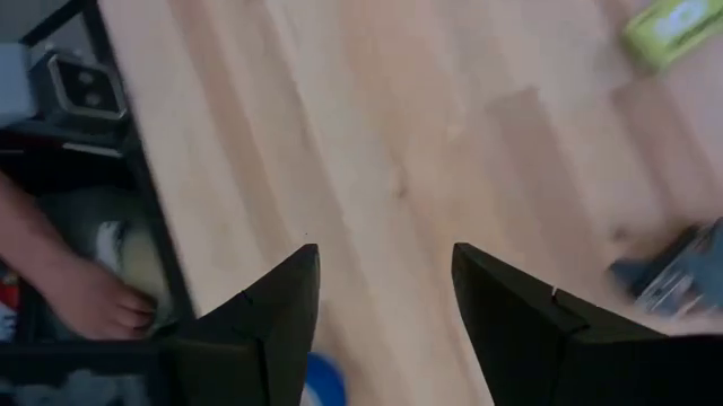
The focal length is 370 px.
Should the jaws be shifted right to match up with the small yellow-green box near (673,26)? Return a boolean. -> true
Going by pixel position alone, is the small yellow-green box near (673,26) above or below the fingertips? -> above
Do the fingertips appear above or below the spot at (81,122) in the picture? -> below
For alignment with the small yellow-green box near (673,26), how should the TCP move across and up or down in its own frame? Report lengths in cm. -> right 13.9, up 7.2
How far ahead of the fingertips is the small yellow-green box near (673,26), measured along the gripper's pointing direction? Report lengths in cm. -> 9.5
